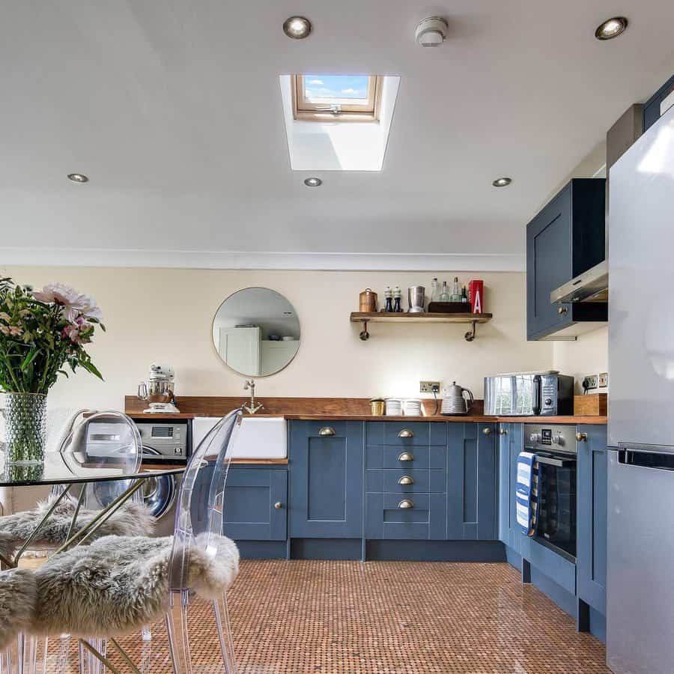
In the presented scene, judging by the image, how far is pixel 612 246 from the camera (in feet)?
6.54

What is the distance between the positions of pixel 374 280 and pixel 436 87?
7.43 feet

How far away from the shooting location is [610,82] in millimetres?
2387

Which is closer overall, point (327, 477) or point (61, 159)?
point (61, 159)

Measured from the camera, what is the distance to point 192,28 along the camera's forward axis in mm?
2113

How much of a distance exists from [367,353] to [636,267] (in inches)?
114

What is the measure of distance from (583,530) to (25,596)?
81.1 inches

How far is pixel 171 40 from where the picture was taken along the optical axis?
219 centimetres

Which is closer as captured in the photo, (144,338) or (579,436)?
(579,436)

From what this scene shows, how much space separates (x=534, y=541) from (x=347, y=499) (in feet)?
3.96

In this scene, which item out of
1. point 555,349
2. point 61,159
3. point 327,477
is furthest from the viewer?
point 555,349

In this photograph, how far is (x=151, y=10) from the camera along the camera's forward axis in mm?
2033

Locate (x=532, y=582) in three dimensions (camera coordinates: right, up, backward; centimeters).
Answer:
(107, -134, -331)

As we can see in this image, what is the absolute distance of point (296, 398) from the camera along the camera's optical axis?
15.0ft

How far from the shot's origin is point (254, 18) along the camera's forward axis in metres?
2.05

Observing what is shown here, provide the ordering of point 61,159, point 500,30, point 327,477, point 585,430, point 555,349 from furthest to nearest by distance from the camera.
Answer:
point 555,349, point 327,477, point 61,159, point 585,430, point 500,30

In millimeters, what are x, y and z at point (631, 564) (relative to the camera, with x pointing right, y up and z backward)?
(872, -673, -1791)

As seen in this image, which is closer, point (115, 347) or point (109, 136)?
point (109, 136)

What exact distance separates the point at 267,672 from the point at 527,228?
277cm

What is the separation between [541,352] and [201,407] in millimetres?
2594

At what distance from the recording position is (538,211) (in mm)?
3898

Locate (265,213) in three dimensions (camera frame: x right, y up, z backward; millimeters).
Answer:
(-484, 833, -4094)

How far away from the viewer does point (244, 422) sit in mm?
3811
